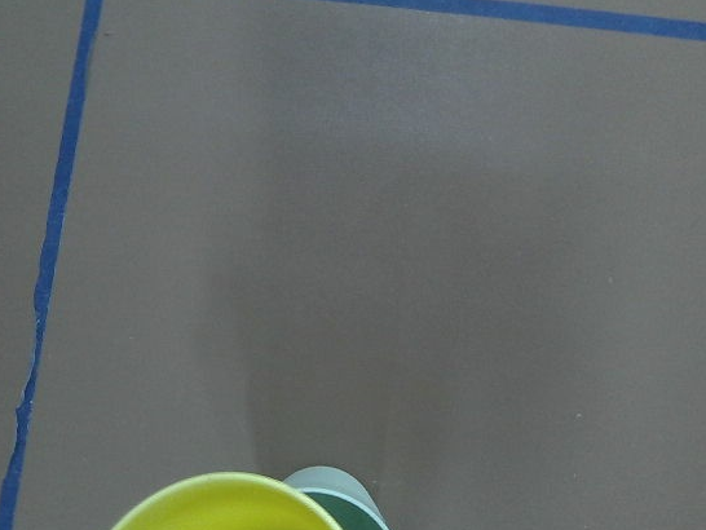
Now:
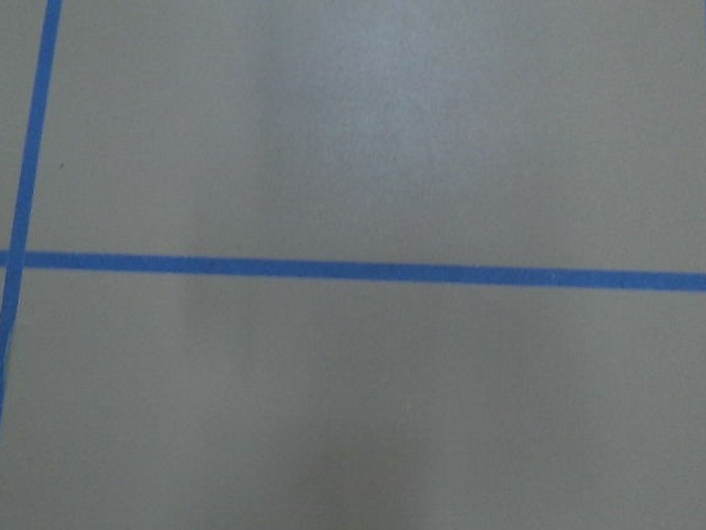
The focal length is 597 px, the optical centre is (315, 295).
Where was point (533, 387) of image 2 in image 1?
[632, 78]
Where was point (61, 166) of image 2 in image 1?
out of view
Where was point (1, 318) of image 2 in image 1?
out of view
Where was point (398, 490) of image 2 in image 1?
[484, 165]
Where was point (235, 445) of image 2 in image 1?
[326, 108]
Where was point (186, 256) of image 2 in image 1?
out of view
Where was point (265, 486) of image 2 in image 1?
[352, 150]
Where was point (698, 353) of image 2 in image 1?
out of view
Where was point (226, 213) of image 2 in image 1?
out of view
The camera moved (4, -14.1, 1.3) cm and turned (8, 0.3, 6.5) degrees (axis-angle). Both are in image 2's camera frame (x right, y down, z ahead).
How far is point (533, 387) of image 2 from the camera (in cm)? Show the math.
Match in image 1: (632, 78)
Lens distortion: small
Without the rotation = (632, 78) rotated by (-8, -0.3, -6.5) degrees = (594, 136)
Parallax in y = 136 - 387 = -251 px
Pixels from centre = 136 - 295 = -159 px
Depth = (focal length · move down - pixels from centre · move ahead) / parallax = (597 · (-14.1) - (-159) · 1.3) / (-251) = (-8417.7 - (-206.7)) / (-251) = -8211 / (-251) = 32.7 cm
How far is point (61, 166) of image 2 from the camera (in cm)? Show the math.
Match in image 1: out of view, so can't triangulate
Estimated depth ≈ 36.9 cm
